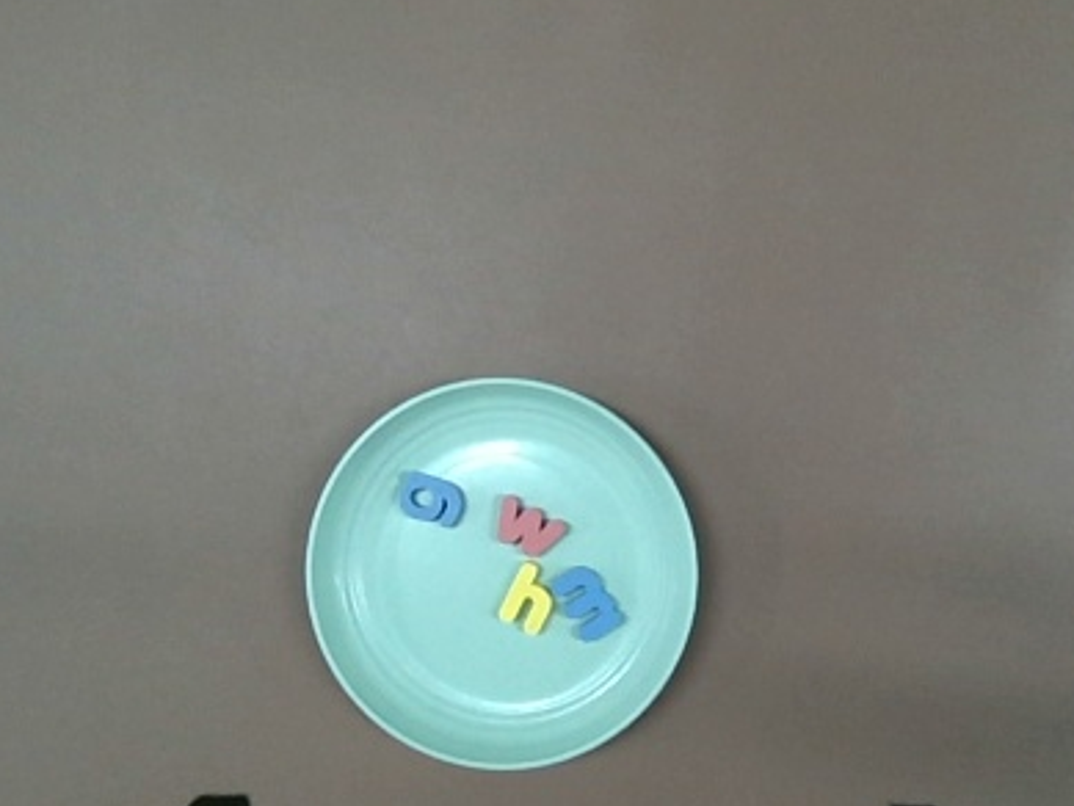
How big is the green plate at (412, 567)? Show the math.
True size ≈ 19.8 cm
Edges: (364, 436), (639, 711)
Apparent size = √((639 − 364)² + (711 − 436)²) = 389 px
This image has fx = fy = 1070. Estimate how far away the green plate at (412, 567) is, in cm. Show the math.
Depth = focal length × true size / apparent size = 1070 × 19.8 / 389 = 54.5 cm
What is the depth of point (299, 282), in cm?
56.7
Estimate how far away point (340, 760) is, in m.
0.573
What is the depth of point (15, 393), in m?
0.572
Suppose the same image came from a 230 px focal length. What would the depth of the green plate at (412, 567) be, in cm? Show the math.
Depth = focal length × true size / apparent size = 230 × 19.8 / 389 = 11.7 cm
